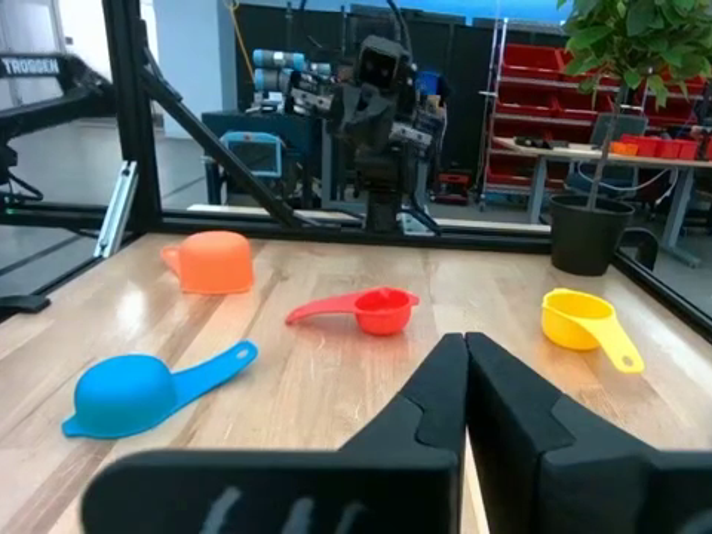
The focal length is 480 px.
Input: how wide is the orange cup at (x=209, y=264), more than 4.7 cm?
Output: yep
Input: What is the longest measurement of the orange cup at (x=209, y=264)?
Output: 9.7 cm
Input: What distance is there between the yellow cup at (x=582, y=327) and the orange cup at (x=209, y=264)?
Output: 38.8 cm
